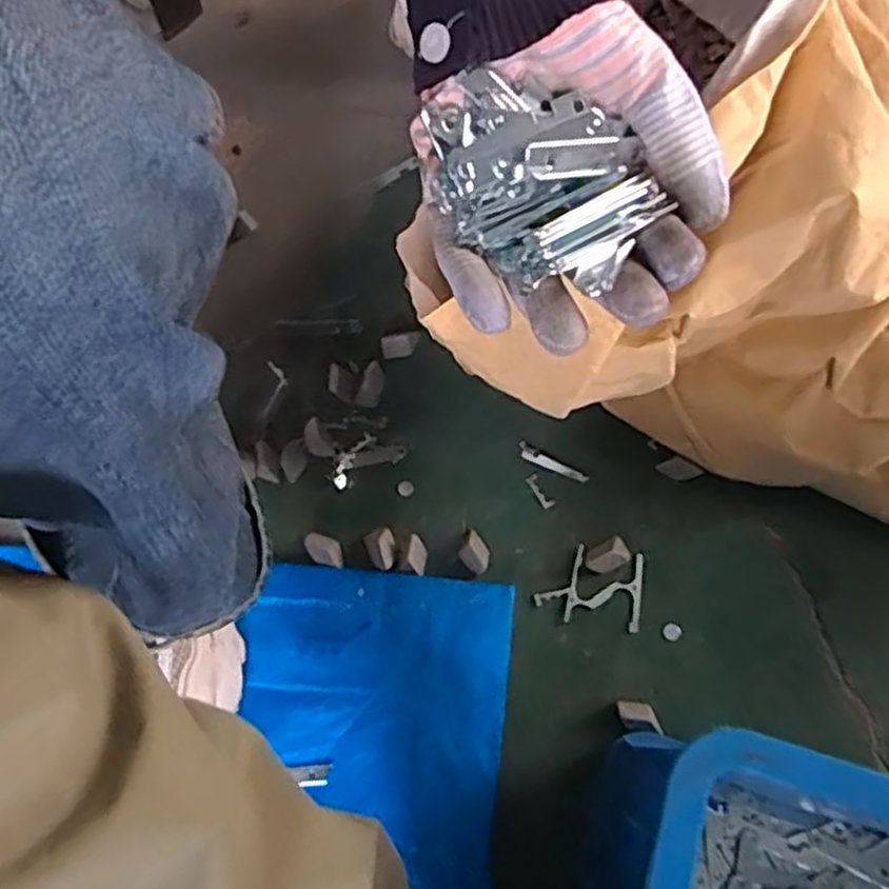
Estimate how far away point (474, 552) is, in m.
0.54
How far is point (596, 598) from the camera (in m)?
0.54
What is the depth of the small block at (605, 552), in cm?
53.9
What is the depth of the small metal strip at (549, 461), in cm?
56.4
